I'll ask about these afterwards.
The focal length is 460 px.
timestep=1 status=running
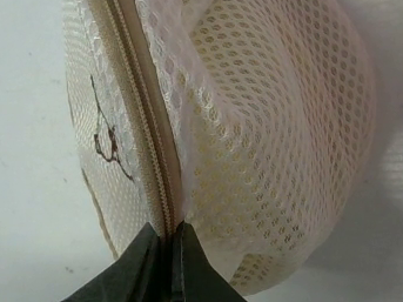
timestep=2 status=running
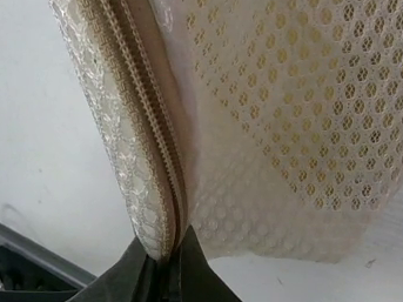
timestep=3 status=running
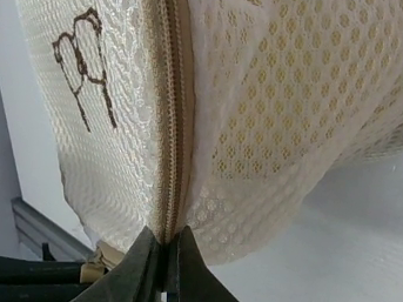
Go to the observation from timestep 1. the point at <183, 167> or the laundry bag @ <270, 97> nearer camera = the point at <183, 167>
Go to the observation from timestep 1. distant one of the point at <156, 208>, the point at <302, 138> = the point at <302, 138>
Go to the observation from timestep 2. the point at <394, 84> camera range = 146 millimetres
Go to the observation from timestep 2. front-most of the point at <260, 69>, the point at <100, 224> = the point at <260, 69>
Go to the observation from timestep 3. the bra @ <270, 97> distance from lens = 132 millimetres
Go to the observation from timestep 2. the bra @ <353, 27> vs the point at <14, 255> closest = the bra @ <353, 27>
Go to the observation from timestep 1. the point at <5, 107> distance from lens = 377 millimetres
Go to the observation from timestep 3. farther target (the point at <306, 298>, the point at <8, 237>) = the point at <8, 237>
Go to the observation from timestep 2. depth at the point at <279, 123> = 154 millimetres
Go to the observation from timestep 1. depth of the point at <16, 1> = 338 millimetres
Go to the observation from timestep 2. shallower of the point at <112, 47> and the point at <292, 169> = the point at <112, 47>
